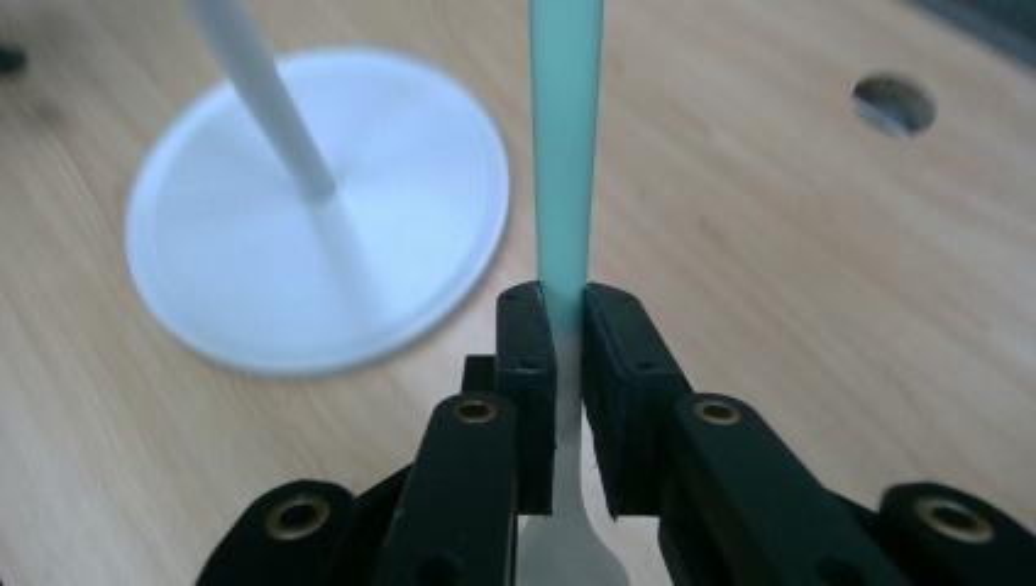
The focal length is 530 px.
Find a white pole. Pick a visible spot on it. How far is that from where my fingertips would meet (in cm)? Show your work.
Where the fingertips would meet: pixel (559, 323), depth ≈ 11.2 cm
White pole: pixel (230, 50), depth ≈ 20.2 cm
Ahead = object depth − fingertip depth = 20.2 − 11.2 = 9.0 cm
Right of the fingertips ≈ -11.8 cm
Down from the fingertips ≈ -9.9 cm
Straight-line distance = √(ahead² + right² + down²) = √(9.0² + (-11.8)² + (-9.9)²) = 17.8 cm
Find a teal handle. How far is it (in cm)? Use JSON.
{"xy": [570, 128], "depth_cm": 8.3}
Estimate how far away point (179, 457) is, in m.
0.24
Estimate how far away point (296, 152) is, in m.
0.26
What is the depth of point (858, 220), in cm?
29.3
